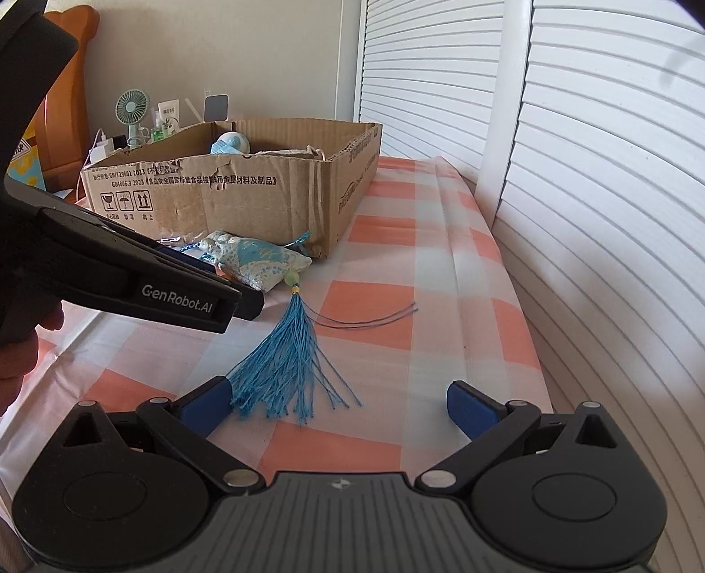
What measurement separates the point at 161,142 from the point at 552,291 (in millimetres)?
480

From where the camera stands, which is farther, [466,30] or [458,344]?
[466,30]

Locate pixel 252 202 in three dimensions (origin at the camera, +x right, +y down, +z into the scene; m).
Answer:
(-0.069, -0.060, 0.222)

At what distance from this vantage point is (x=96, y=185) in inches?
9.18

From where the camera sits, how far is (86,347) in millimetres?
160

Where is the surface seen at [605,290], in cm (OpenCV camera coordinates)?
(22.7, 0.0, 23.6)

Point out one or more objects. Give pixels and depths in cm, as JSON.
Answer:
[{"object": "small fan", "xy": [132, 112], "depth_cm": 66.8}]

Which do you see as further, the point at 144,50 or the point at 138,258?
the point at 144,50

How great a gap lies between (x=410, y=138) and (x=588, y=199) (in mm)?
499

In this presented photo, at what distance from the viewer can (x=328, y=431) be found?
0.134 meters

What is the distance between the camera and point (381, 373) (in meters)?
0.163

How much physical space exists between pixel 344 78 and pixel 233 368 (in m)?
1.057

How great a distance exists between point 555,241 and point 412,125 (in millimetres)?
464

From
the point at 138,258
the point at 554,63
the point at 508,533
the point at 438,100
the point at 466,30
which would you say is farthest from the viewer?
the point at 438,100

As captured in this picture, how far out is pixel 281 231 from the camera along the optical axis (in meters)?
0.231

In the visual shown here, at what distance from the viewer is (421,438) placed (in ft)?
0.438

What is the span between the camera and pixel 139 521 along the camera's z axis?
36mm

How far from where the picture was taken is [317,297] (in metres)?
0.210
